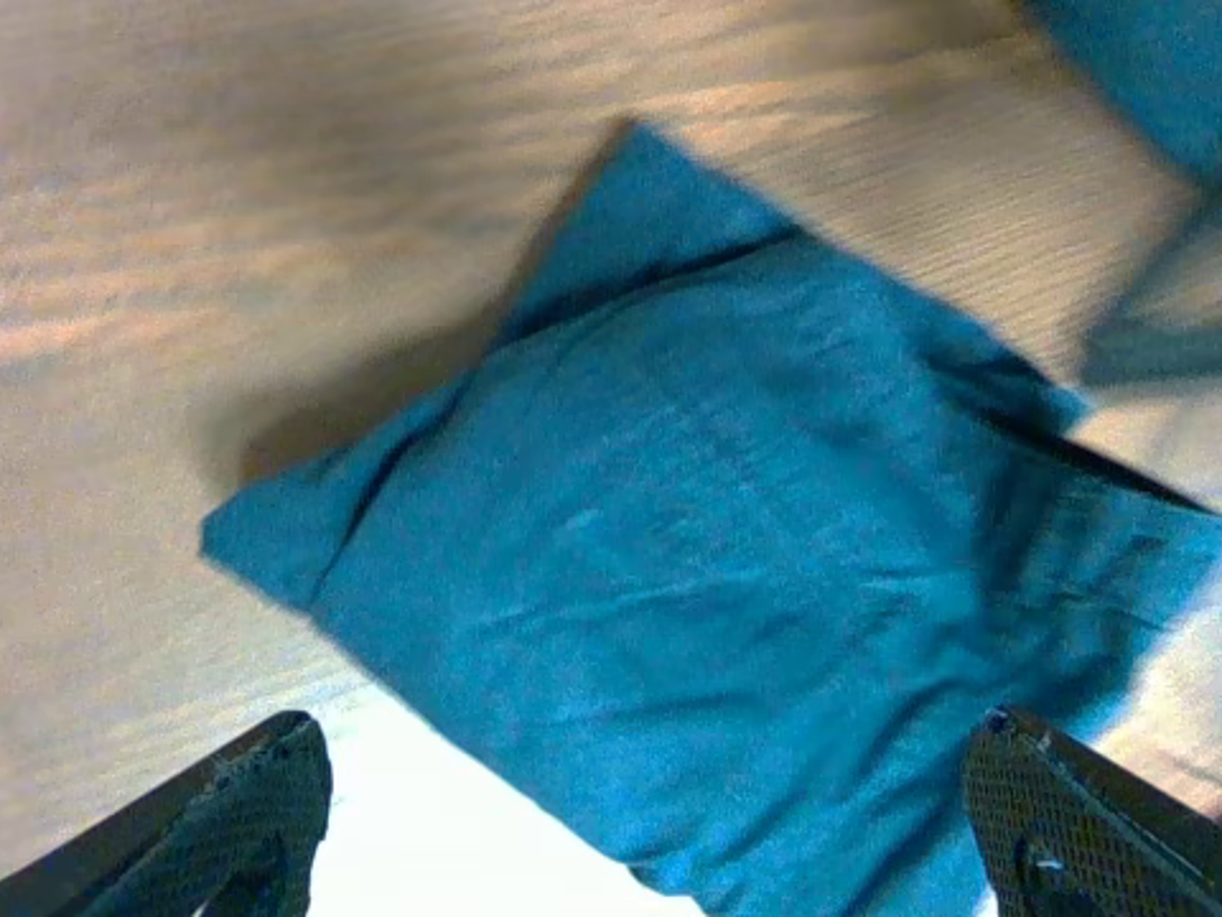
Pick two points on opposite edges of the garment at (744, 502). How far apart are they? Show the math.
Physical size ≈ 26.5 cm
Opposite edges: (530, 795), (904, 286)
Apparent size = √((904 − 530)² + (795 − 286)²) = 632 px
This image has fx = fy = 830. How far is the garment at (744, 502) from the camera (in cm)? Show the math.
Depth = focal length × physical size ÷ apparent size = 830 × 26.5 ÷ 632 = 34.8 cm
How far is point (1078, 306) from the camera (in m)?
0.40
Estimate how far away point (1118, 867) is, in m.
0.07
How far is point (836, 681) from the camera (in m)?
0.35
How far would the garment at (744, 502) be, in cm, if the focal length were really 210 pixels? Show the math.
Depth = focal length × physical size ÷ apparent size = 210 × 26.5 ÷ 632 = 8.8 cm
